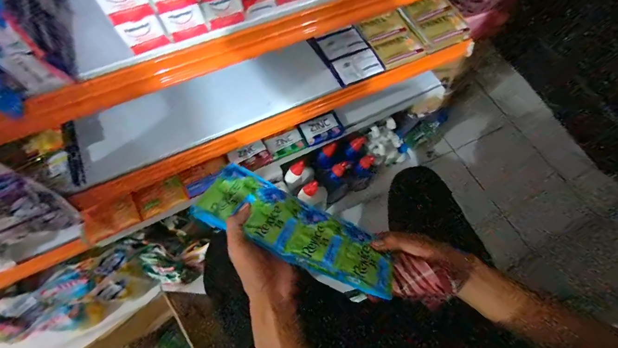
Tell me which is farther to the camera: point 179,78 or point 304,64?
point 304,64

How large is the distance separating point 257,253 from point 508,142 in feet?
3.242

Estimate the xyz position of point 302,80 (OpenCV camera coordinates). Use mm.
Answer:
(-13, -189, 612)

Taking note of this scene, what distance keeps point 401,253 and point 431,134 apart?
0.837 m

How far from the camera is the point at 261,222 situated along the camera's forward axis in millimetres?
391

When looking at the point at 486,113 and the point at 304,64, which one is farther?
the point at 486,113

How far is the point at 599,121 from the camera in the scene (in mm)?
786

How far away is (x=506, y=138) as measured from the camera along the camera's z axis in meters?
1.004

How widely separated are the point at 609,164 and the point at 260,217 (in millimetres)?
925

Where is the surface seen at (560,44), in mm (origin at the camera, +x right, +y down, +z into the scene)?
(570, -293, 691)

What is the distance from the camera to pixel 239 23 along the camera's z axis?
37.1cm

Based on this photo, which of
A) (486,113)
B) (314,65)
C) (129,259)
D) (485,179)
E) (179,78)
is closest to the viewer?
(179,78)

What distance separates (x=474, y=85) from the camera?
91.8cm

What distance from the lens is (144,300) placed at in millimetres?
846

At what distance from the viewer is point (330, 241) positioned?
0.387 metres

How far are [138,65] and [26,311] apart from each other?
0.800m

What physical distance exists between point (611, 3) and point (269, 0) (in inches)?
24.60

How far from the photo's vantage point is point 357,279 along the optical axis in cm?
35.1

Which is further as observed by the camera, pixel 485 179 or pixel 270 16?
pixel 485 179

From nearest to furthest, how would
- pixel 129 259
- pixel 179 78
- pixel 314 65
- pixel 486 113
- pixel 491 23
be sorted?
pixel 179 78, pixel 314 65, pixel 491 23, pixel 129 259, pixel 486 113

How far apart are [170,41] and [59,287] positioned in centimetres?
75.8

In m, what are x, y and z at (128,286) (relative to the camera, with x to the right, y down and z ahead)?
(-0.474, 0.295, 0.800)

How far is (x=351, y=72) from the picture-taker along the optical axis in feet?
1.916
